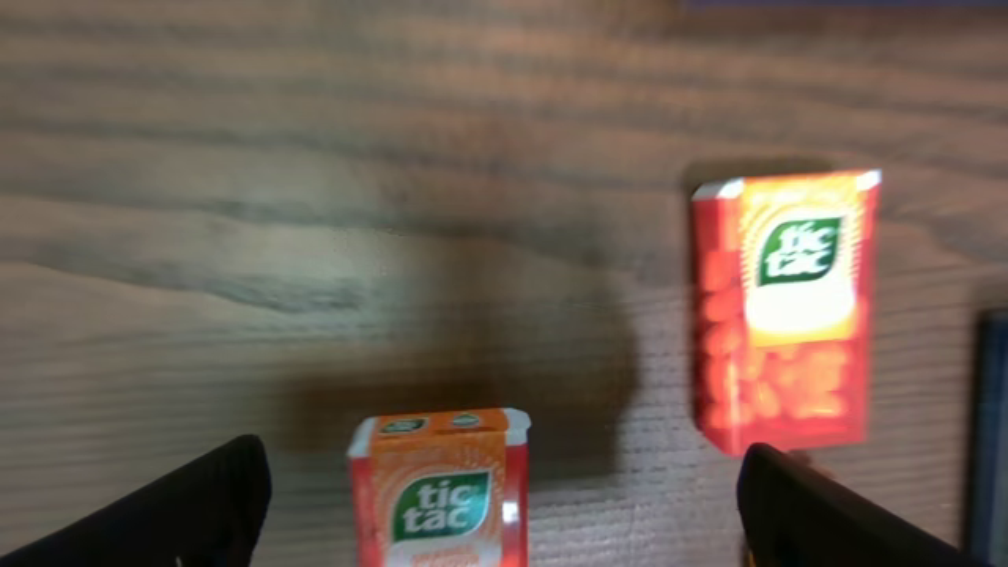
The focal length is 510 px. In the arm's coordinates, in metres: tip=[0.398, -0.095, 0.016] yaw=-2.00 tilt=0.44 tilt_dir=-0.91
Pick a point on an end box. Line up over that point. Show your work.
End box: at (438, 492)
Going straight down, the gripper lands at: (486, 449)
Offset right in the picture ≈ -0.010 m
Offset up in the picture ≈ -0.009 m
Picture right, in the arm's axes = (cos(yaw), sin(yaw)) = (cos(-2.00), sin(-2.00)) = (-0.416, -0.909)
Picture up, in the arm's axes = (-sin(yaw), cos(yaw)) = (0.909, -0.416)
Move = offset right * picture right + offset up * picture up = -0.010 * (-0.416, -0.909) + (-0.009) * (0.909, -0.416) = (-0.004, 0.013) m
Target = tip + move = (0.398, -0.095) + (-0.004, 0.013) = (0.394, -0.082) m
Distance to move = sqrt((-0.004)^2 + 0.013^2) = 0.014 m
Lined up before the move (within 0.02 m)? 0.014 < 0.02, so yes
